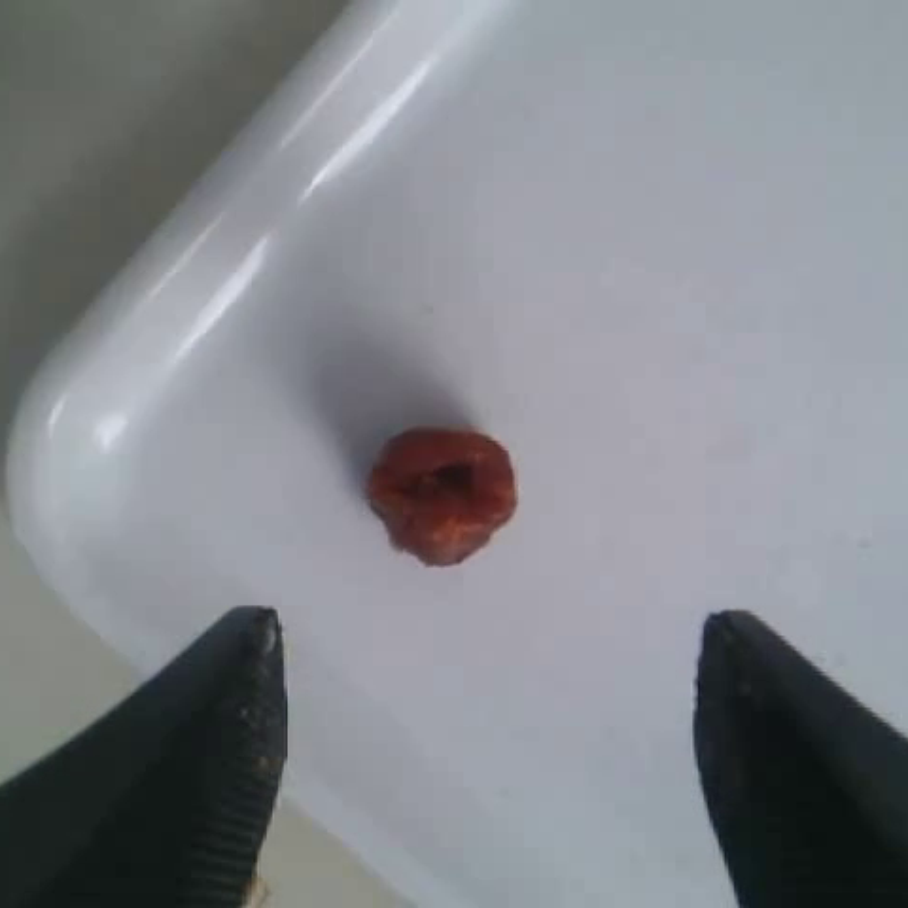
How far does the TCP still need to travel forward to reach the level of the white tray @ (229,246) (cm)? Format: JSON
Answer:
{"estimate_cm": 6.6}
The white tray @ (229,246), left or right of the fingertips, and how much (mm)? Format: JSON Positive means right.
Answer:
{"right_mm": -45}
